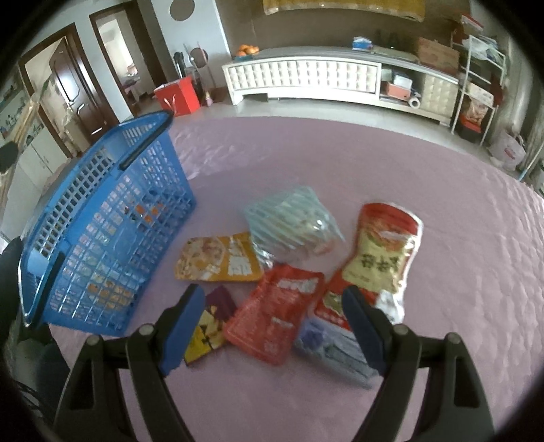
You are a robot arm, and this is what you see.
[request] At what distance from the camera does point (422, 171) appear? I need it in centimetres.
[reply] 24.1cm
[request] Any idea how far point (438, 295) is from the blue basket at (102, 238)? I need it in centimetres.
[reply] 32.2cm
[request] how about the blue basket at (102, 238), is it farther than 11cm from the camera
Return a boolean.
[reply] true
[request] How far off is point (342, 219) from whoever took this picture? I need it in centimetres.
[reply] 22.1cm
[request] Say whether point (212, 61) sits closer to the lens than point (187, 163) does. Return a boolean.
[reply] false
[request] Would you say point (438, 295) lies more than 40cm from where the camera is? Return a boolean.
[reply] false
